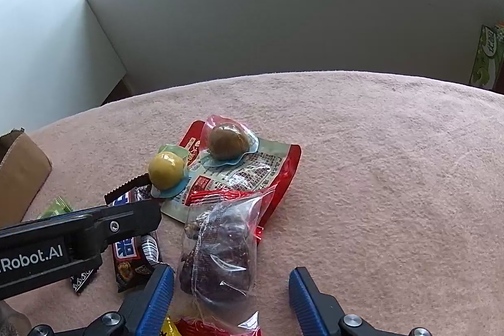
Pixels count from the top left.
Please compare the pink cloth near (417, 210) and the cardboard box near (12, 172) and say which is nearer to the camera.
the pink cloth
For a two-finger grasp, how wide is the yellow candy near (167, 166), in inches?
1.0 in
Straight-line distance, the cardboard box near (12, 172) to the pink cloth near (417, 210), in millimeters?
360 mm
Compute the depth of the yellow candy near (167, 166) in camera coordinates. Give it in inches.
6.6 in
